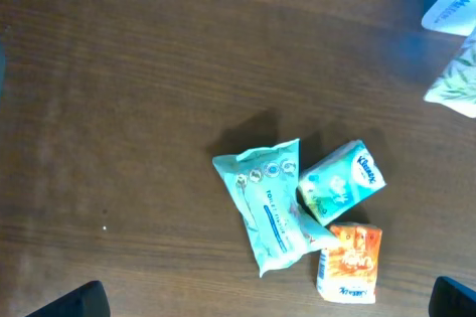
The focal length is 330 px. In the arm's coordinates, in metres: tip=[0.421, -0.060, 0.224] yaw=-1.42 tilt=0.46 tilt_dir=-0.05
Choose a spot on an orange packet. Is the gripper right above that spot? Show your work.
Orange packet: pixel (347, 273)
Where the gripper would land: (247, 217)
Error right in the image ≈ 0.096 m
Error up in the image ≈ -0.054 m
Image right, in the arm's axes = (cos(yaw), sin(yaw)) = (cos(-1.42), sin(-1.42)) = (0.150, -0.989)
Image up, in the arm's axes = (-sin(yaw), cos(yaw)) = (0.989, 0.150)
Move = error right * image right + error up * image up = 0.096 * (0.150, -0.989) + (-0.054) * (0.989, 0.150) = (-0.039, -0.103) m
New position = tip + move = (0.421, -0.060) + (-0.039, -0.103) = (0.382, -0.163) m
Distance to move = sqrt((-0.039)^2 + (-0.103)^2) = 0.110 m
Lined up (within 0.02 m)? 0.110 >= 0.02, so no
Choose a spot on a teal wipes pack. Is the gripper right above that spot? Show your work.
Teal wipes pack: pixel (258, 172)
Where the gripper would land: (247, 217)
Error right in the image ≈ 0.009 m
Error up in the image ≈ 0.040 m
Image right, in the arm's axes = (cos(yaw), sin(yaw)) = (cos(-1.42), sin(-1.42)) = (0.150, -0.989)
Image up, in the arm's axes = (-sin(yaw), cos(yaw)) = (0.989, 0.150)
Move = error right * image right + error up * image up = 0.009 * (0.150, -0.989) + 0.040 * (0.989, 0.150) = (0.041, -0.003) m
New position = tip + move = (0.421, -0.060) + (0.041, -0.003) = (0.462, -0.063) m
Distance to move = sqrt(0.041^2 + (-0.003)^2) = 0.041 m
Lined up (within 0.02 m)? 0.041 >= 0.02, so no
